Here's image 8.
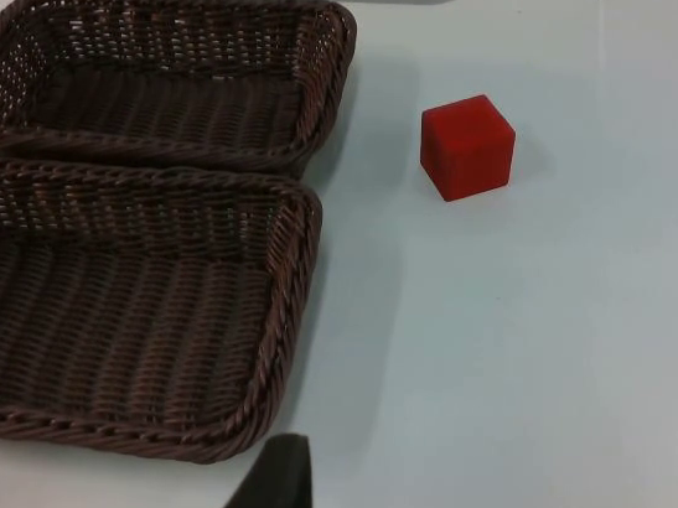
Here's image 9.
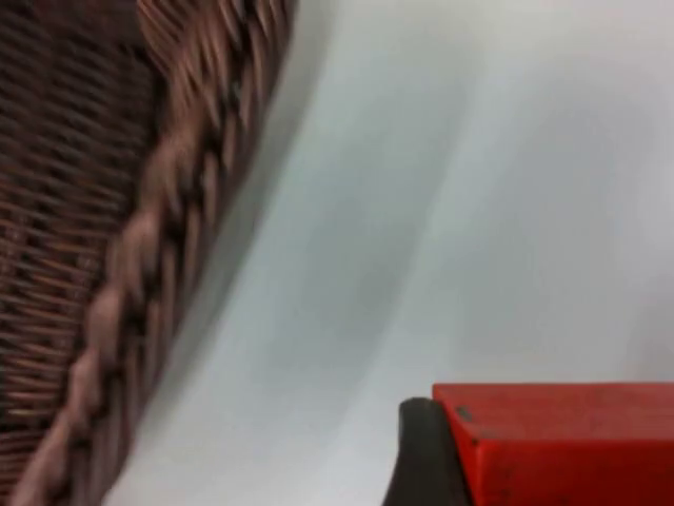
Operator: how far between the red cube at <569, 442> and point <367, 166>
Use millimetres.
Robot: 166
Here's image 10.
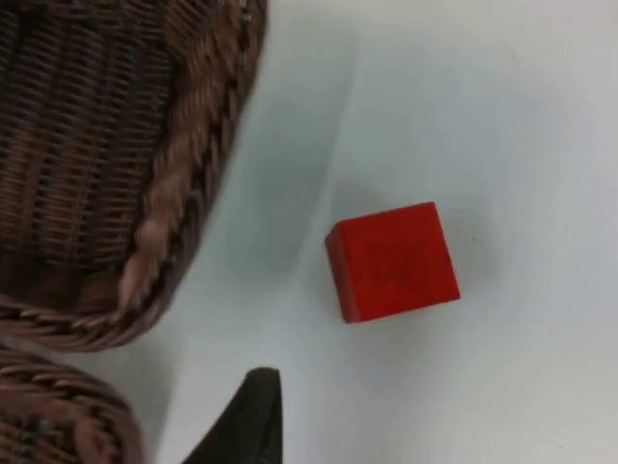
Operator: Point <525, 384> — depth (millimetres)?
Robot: 316
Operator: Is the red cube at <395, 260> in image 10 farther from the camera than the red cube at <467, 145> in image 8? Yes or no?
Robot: No.
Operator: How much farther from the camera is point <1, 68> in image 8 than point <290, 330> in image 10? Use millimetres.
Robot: 289
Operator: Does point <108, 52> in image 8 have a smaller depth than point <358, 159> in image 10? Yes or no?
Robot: No.
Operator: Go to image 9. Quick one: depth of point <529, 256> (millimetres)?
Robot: 231
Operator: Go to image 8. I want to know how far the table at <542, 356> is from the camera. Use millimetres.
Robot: 448
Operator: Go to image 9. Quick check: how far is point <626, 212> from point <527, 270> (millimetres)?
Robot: 41
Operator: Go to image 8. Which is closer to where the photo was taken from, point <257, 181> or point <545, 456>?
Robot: point <545, 456>
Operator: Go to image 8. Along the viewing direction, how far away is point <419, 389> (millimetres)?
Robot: 438
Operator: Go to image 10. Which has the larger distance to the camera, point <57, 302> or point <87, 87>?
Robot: point <87, 87>
